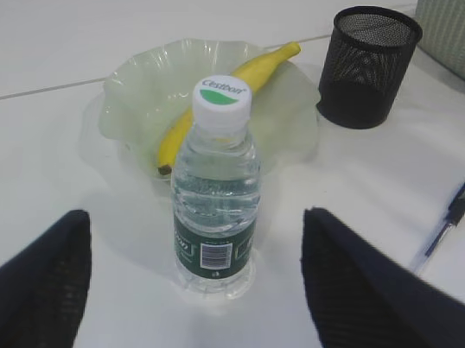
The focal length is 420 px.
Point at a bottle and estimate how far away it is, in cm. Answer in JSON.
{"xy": [216, 171], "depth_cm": 24.6}
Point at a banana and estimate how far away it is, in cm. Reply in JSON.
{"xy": [258, 69], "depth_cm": 44.7}
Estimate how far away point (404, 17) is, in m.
0.436
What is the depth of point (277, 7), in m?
0.662
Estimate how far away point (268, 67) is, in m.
0.447
